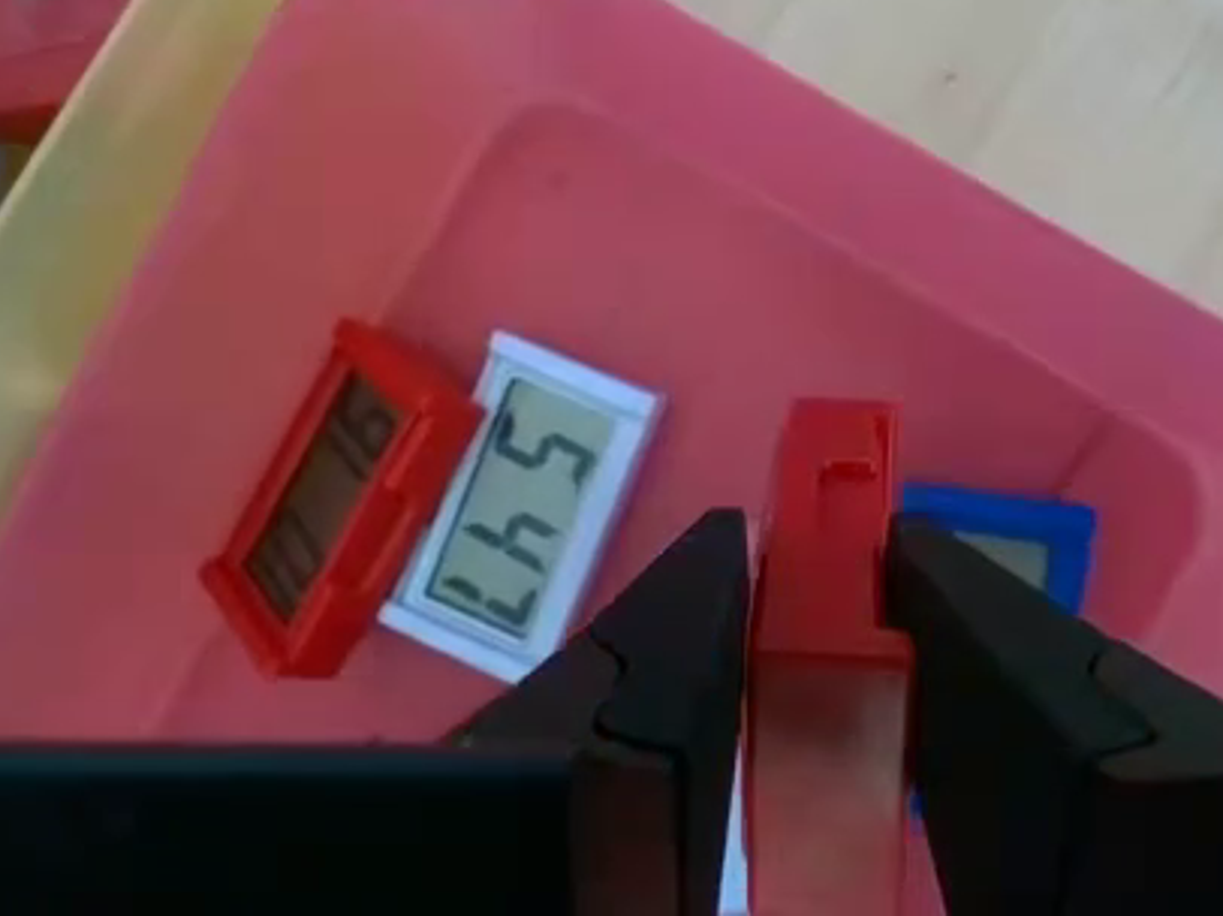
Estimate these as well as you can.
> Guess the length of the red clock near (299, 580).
Looks like 0.066 meters.
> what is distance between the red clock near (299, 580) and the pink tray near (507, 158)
Around 0.095 meters, point to point.
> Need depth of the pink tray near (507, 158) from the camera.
It's about 0.203 meters away.
